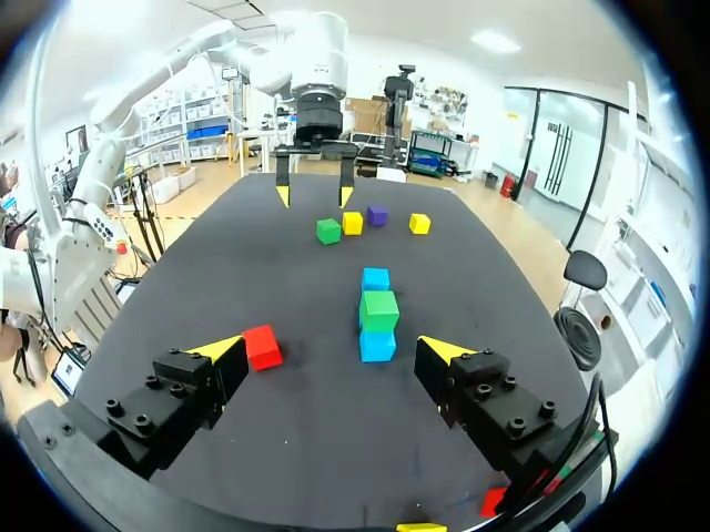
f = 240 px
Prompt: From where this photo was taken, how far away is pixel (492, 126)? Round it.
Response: ~3.5 meters

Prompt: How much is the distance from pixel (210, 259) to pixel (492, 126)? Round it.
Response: ~5.4 meters

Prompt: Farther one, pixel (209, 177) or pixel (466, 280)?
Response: Pixel (209, 177)

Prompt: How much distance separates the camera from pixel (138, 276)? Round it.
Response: ~1.2 meters

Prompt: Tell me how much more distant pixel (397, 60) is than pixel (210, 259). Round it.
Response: ~2.7 meters

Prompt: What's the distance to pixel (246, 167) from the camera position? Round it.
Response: ~3.3 meters

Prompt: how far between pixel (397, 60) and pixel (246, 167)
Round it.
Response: ~3.4 meters

